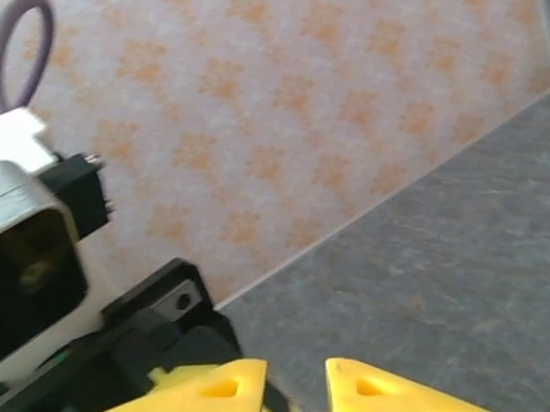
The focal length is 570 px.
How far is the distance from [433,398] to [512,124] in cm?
71.9

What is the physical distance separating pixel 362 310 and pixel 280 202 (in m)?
0.226

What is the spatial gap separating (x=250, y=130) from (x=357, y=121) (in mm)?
148

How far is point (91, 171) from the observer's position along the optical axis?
15.4 cm

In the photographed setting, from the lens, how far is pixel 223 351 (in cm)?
16.7

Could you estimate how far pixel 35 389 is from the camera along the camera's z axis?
0.167 metres

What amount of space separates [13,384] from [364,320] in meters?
0.434

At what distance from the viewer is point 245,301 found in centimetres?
68.7

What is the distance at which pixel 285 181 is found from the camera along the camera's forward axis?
2.475 feet

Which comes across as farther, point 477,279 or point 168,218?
point 168,218

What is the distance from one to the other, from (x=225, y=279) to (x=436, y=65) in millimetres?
409

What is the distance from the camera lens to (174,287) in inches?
7.88

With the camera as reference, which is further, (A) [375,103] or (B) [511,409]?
(A) [375,103]

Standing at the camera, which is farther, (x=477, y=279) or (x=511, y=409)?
(x=477, y=279)

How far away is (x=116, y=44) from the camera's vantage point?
2.042ft

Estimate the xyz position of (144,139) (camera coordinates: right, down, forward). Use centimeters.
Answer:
(-15.3, -7.9, 67.2)

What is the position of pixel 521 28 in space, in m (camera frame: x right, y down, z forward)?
(0.352, -0.254, 0.786)

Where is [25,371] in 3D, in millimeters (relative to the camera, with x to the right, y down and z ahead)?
(-75, 50, 177)

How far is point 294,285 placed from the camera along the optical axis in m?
0.667

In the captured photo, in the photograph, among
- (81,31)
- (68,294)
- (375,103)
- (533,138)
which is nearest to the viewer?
(68,294)

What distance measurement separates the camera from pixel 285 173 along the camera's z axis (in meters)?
0.750

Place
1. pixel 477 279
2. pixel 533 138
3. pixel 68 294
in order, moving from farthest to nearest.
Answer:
1. pixel 533 138
2. pixel 477 279
3. pixel 68 294

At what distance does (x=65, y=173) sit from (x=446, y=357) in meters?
0.420
